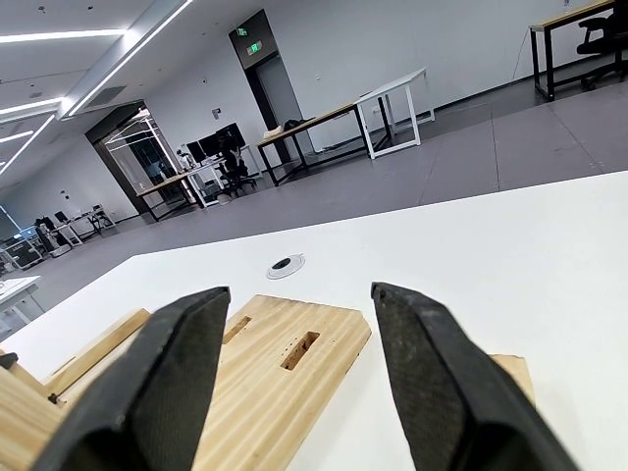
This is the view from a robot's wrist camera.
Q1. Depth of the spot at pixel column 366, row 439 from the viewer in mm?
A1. 177 millimeters

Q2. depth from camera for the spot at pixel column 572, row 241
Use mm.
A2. 252 millimeters

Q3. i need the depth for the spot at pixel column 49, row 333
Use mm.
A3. 596 millimeters

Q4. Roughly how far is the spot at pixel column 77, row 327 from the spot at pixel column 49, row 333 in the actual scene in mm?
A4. 98 millimeters

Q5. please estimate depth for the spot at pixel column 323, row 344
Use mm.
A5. 212 millimeters

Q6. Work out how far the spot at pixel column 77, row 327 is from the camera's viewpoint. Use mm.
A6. 557 millimeters

